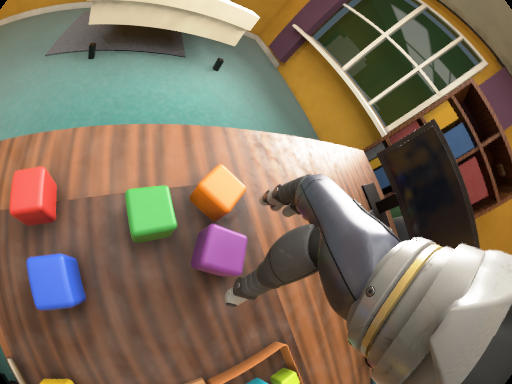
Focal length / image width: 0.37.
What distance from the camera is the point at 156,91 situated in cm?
124.4

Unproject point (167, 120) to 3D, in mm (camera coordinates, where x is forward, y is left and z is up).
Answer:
(1210, 644, 521)

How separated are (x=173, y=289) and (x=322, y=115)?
2.614 meters

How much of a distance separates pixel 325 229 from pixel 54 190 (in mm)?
348

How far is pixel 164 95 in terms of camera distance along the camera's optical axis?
127.6 centimetres

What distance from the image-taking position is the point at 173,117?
4.100 feet

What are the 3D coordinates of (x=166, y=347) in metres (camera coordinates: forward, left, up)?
(0.188, 0.130, -0.226)

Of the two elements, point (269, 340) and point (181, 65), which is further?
point (181, 65)

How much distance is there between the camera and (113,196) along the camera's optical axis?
236 millimetres

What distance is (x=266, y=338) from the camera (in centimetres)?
27.6

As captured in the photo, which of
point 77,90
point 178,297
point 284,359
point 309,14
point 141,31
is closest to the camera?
point 178,297

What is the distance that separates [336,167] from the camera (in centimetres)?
69.9

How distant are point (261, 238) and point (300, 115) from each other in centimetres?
242.0

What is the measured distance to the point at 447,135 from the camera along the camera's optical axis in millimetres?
827

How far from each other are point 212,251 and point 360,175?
84.4cm

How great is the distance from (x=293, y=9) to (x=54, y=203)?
4.005 metres

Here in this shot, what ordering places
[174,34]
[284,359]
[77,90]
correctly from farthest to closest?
1. [174,34]
2. [77,90]
3. [284,359]

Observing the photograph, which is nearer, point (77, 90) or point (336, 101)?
point (77, 90)

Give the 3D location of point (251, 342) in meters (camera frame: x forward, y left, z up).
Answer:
(0.259, 0.008, -0.263)

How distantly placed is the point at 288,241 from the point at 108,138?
0.356 m

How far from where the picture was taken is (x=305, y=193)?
0.400ft

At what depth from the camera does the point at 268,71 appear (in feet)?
8.345

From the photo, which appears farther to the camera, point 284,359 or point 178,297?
point 284,359
